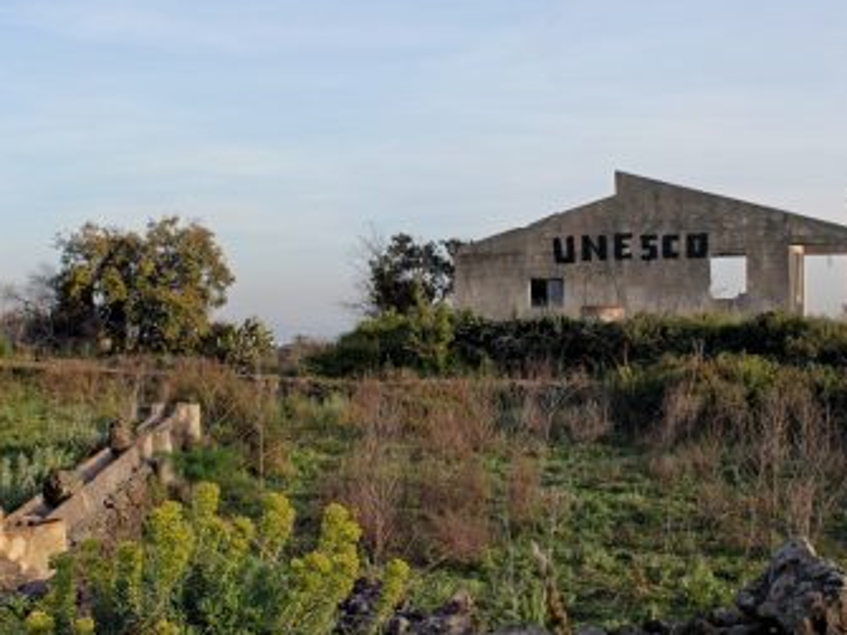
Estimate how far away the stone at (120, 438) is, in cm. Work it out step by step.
Endpoints: (119, 417), (119, 454)
Real span ≈ 28.2 cm
Apparent span = 454 − 417 = 37 px
Focal length ≈ 1470 px
Depth = focal length × real span / apparent span = 1470 × 28.2 / 37 = 1120.4 cm
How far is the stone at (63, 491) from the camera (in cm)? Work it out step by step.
Endpoints: (43, 497), (76, 474)
Real span ≈ 25.6 cm
Apparent span = √((76 − 43)² + (497 − 474)²) = 40 px
Depth = focal length × real span / apparent span = 1470 × 25.6 / 40 = 940.8 cm
